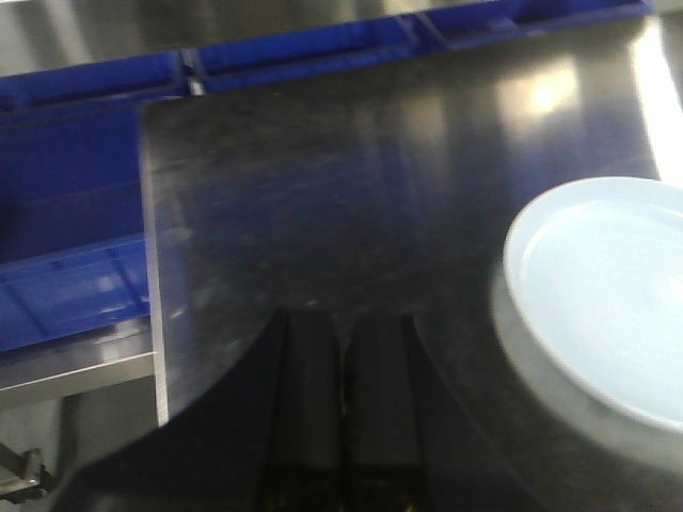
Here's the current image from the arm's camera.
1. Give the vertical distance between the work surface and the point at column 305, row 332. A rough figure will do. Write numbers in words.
one hundred eighty-two millimetres
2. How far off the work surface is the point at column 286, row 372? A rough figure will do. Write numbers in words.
one hundred eighty-eight millimetres
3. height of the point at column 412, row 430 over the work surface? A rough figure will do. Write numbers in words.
one hundred ninety-three millimetres
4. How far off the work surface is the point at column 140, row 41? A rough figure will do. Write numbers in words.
seventy-one millimetres
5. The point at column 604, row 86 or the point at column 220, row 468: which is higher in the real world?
the point at column 220, row 468
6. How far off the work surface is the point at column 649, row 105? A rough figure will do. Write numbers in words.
zero millimetres
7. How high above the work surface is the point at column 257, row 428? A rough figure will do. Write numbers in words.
one hundred ninety-nine millimetres
